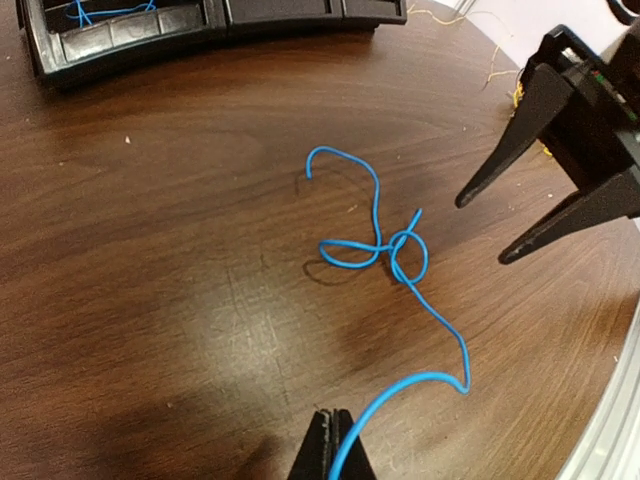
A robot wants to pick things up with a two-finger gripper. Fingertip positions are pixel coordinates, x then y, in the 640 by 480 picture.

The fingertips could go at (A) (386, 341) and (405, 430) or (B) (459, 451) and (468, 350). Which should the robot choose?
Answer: A

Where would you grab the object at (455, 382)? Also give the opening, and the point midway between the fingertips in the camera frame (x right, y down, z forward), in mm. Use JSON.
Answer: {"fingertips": [[397, 353], [409, 412]], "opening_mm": 27, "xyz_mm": [33, 59, 139]}

